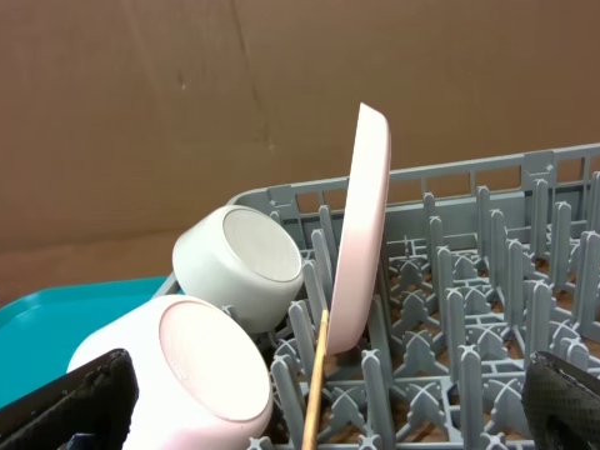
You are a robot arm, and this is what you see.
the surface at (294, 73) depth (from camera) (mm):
556
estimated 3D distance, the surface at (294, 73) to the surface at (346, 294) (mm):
409
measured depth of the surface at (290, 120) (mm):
587
